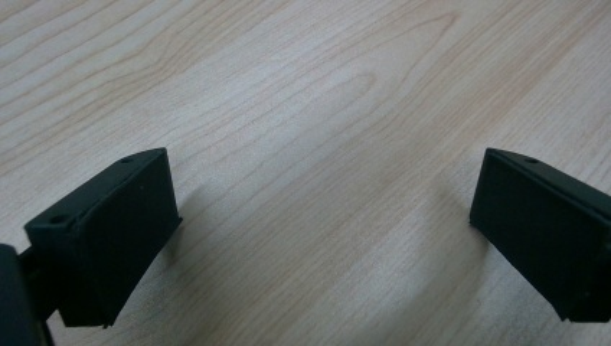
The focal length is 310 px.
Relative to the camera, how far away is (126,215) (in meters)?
0.065

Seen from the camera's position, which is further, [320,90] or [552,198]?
[320,90]

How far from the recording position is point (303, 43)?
0.398 ft

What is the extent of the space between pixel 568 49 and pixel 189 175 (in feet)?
0.498

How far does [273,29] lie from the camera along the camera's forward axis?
0.407 ft

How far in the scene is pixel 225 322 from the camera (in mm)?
84

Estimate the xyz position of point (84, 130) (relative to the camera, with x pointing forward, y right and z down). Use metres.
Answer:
(0.106, -0.075, -0.014)

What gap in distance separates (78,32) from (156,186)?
9.2 centimetres

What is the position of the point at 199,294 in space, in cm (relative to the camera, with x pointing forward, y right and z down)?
(8.7, -2.9, 3.4)

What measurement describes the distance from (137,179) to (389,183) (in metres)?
0.072

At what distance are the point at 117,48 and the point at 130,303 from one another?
0.307ft

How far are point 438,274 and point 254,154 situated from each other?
0.220ft

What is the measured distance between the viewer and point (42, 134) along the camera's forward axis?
0.105 m

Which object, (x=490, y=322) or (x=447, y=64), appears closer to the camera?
(x=490, y=322)

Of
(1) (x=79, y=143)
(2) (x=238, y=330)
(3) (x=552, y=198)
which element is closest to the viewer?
(3) (x=552, y=198)

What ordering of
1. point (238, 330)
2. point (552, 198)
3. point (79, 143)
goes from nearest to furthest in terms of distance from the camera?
point (552, 198) → point (238, 330) → point (79, 143)

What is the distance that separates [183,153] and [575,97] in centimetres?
14.2

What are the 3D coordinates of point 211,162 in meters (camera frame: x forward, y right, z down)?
(0.102, -0.030, -0.003)

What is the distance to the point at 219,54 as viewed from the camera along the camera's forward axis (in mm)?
119

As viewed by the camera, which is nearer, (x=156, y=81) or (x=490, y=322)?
(x=490, y=322)

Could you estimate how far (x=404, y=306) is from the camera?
0.087 m

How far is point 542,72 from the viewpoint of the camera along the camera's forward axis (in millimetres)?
118

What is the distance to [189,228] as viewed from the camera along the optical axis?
9.4 cm
